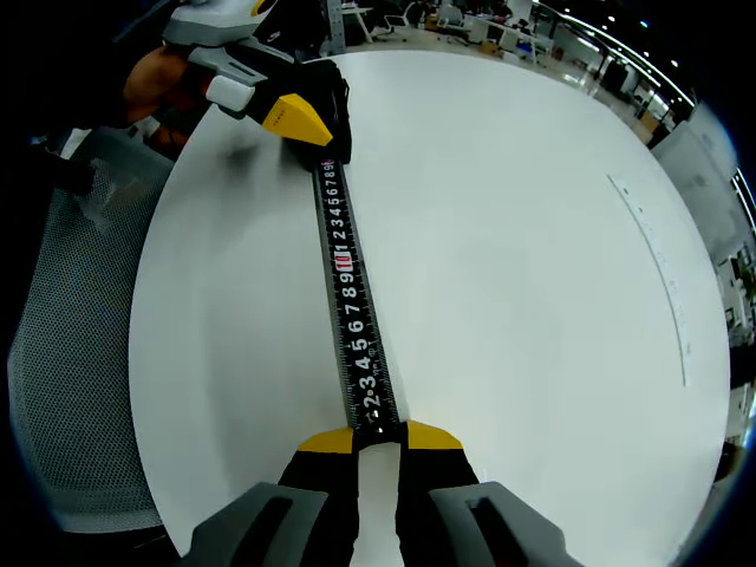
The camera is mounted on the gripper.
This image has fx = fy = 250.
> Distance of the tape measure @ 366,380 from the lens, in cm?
Approx. 11.0 cm.
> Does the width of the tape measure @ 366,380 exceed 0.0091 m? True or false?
True.
